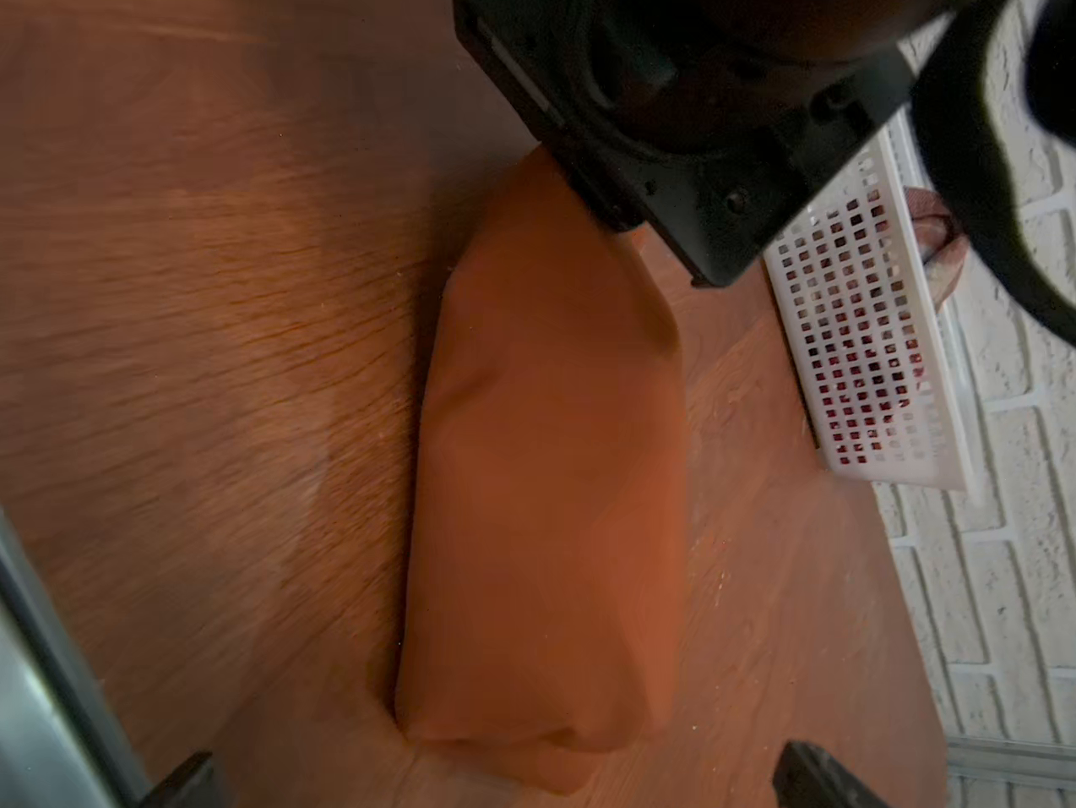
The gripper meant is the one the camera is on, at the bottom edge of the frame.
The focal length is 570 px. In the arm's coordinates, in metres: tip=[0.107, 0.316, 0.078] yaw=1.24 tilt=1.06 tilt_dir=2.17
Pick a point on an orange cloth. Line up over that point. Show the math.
Orange cloth: at (546, 565)
Going straight down, the gripper lands at: (313, 745)
Error right in the image ≈ 0.034 m
Error up in the image ≈ 0.041 m
Image right, in the arm's axes = (cos(yaw), sin(yaw)) = (cos(1.24), sin(1.24)) = (0.325, 0.946)
Image up, in the arm's axes = (-sin(yaw), cos(yaw)) = (-0.946, 0.325)
Move = error right * image right + error up * image up = 0.034 * (0.325, 0.946) + 0.041 * (-0.946, 0.325) = (-0.028, 0.045) m
Goal = tip + move = (0.107, 0.316) + (-0.028, 0.045) = (0.079, 0.361) m
Length of the move = sqrt((-0.028)^2 + 0.045^2) = 0.053 m
Lined up already (within 0.02 m)? 0.053 >= 0.02, so no
